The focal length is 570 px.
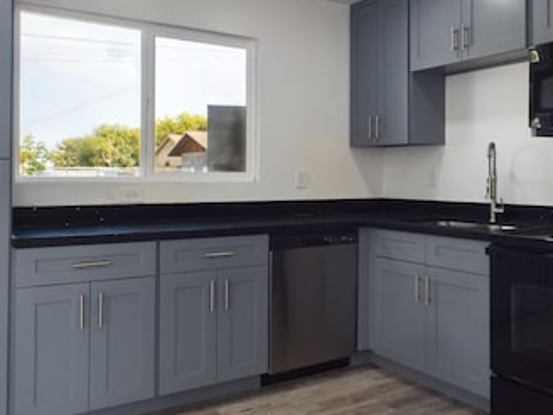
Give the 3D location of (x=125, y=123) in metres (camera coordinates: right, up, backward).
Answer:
(-0.88, 0.50, -3.53)

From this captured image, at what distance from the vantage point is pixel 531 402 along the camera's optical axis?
8.15 ft

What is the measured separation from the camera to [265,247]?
3245 millimetres

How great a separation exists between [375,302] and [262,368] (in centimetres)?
82

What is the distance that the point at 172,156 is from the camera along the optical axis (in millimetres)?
3692

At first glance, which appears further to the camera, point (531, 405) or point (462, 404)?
point (462, 404)

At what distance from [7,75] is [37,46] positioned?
0.76m

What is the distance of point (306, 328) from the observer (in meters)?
3.39

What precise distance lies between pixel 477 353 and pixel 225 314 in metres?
1.35

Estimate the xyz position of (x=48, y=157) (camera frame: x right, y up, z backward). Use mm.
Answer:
(-1245, 278, -3342)

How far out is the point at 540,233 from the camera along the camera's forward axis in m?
2.56

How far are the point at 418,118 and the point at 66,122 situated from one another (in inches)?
84.3

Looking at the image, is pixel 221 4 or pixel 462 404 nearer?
pixel 462 404

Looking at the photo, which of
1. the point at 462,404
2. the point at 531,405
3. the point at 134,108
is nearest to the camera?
the point at 531,405

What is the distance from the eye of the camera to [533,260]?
96.4 inches

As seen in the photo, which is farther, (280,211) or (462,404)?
(280,211)

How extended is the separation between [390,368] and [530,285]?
1.35 meters

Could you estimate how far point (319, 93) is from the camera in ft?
13.5

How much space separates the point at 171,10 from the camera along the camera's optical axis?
3.58 m

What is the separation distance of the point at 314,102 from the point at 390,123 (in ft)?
1.97

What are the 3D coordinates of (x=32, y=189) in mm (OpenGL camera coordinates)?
(-1283, 97, -3241)

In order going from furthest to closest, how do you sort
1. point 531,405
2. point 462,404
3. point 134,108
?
point 134,108 → point 462,404 → point 531,405

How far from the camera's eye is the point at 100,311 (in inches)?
112
